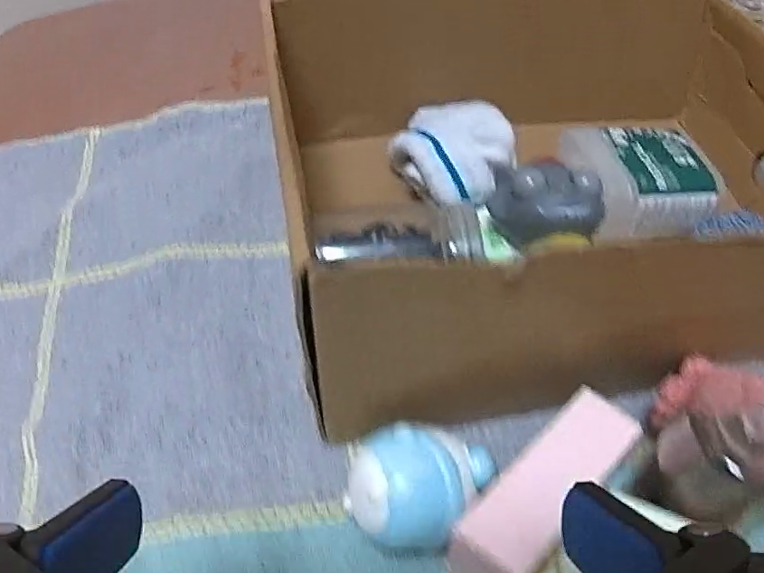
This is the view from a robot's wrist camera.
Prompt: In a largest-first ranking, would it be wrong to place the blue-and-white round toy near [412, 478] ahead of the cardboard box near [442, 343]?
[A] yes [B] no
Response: [A]

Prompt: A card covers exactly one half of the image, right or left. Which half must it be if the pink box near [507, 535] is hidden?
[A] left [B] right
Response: [B]

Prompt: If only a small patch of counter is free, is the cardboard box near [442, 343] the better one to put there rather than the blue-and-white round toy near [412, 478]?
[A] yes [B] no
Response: [B]

